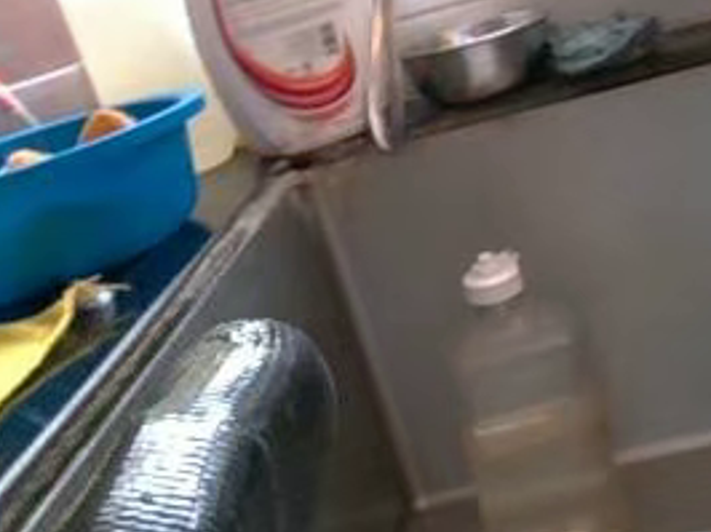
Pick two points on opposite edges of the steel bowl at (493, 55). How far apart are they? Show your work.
True span ~ 7.5 cm
Endpoints: (414, 82), (546, 38)
Span in the image = sqrt((546 - 414)**2 + (82 - 38)**2) = 139 px
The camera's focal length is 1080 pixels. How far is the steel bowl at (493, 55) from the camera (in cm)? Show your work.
Depth = focal length * true span / span in the image = 1080 * 7.5 / 139 = 58.3 cm
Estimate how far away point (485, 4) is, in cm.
61.8
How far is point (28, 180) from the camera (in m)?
0.415
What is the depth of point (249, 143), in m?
0.597
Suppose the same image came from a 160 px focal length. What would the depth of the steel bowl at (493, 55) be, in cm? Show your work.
Depth = focal length * true span / span in the image = 160 * 7.5 / 139 = 8.6 cm
